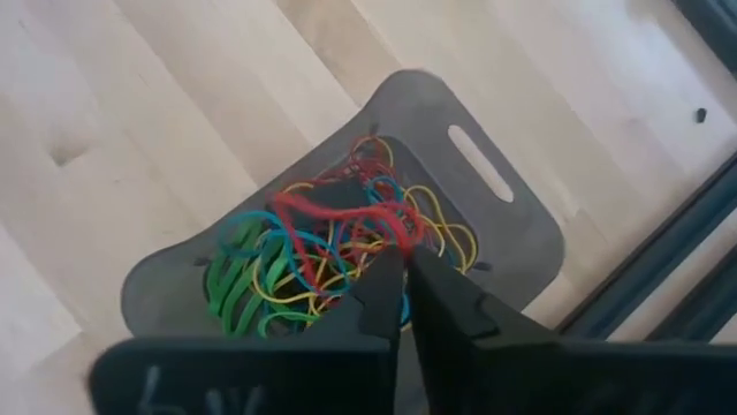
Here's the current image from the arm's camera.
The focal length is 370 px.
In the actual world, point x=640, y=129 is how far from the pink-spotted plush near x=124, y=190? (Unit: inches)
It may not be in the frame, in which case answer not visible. not visible
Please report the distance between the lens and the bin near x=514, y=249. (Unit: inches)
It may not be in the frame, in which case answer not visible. around 11.0 inches
